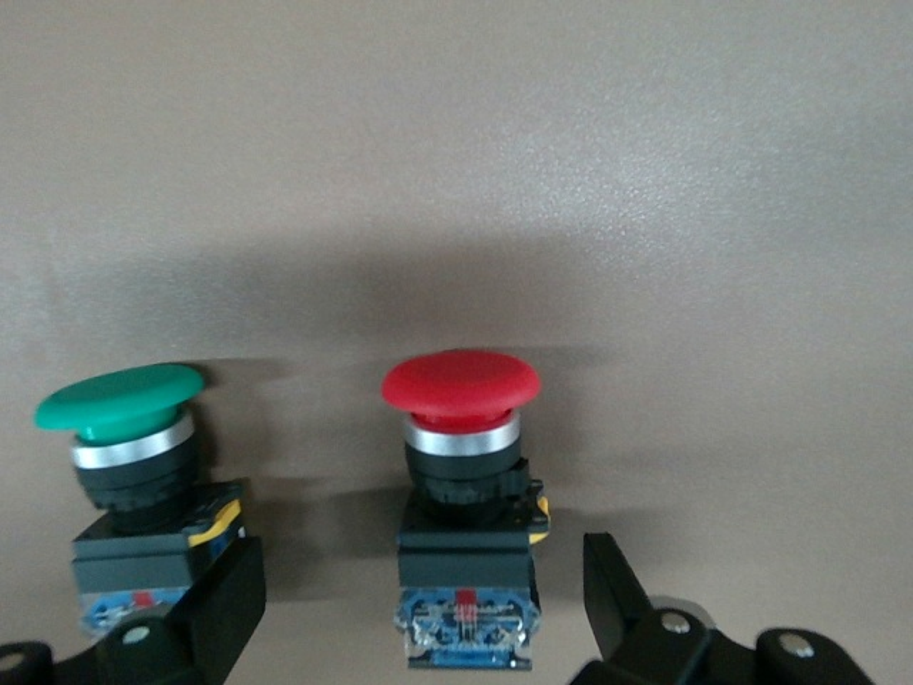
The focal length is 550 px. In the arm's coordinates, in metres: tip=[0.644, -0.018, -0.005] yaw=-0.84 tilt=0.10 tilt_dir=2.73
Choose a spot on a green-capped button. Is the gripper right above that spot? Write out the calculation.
Green-capped button: pixel (124, 406)
Going straight down, the gripper lands at: (423, 545)
Error right in the image ≈ -0.073 m
Error up in the image ≈ 0.048 m
Image right, in the arm's axes = (cos(yaw), sin(yaw)) = (cos(-0.84), sin(-0.84)) = (0.667, -0.745)
Image up, in the arm's axes = (-sin(yaw), cos(yaw)) = (0.745, 0.667)
Move = error right · image right + error up · image up = -0.073 · (0.667, -0.745) + 0.048 · (0.745, 0.667) = (-0.013, 0.086) m
Goal = tip + move = (0.644, -0.018) + (-0.013, 0.086) = (0.631, 0.068) m
Distance to move = √((-0.013)² + 0.086²) = 0.087 m
Lined up (within 0.02 m)? 0.087 ≥ 0.02, so no
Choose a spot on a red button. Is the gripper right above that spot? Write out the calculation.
Red button: pixel (454, 391)
Going straight down, the gripper lands at: (423, 545)
Error right in the image ≈ 0.012 m
Error up in the image ≈ 0.052 m
Image right, in the arm's axes = (cos(yaw), sin(yaw)) = (cos(-0.84), sin(-0.84)) = (0.667, -0.745)
Image up, in the arm's axes = (-sin(yaw), cos(yaw)) = (0.745, 0.667)
Move = error right · image right + error up · image up = 0.012 · (0.667, -0.745) + 0.052 · (0.745, 0.667) = (0.047, 0.026) m
Goal = tip + move = (0.644, -0.018) + (0.047, 0.026) = (0.691, 0.008) m
Distance to move = √(0.047² + 0.026²) = 0.054 m
Lined up (within 0.02 m)? 0.054 ≥ 0.02, so no
